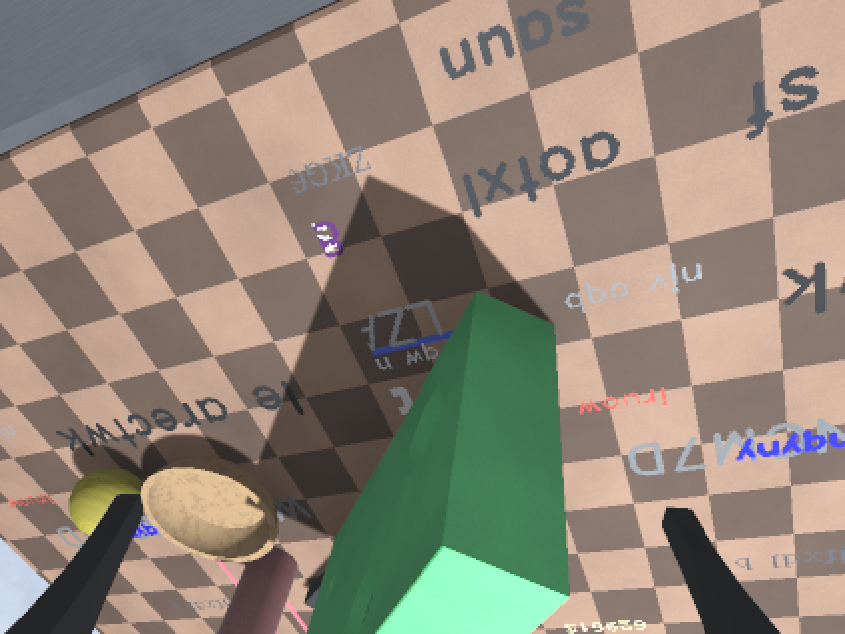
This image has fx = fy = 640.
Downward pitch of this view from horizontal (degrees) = 57
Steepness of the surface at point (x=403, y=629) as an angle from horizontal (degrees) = 0
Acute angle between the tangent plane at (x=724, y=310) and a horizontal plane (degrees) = 0
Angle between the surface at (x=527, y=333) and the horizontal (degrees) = 90
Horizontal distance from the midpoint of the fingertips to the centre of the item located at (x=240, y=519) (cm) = 23.7
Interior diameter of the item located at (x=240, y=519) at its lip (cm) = 7.0
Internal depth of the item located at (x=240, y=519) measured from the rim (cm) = 1.6
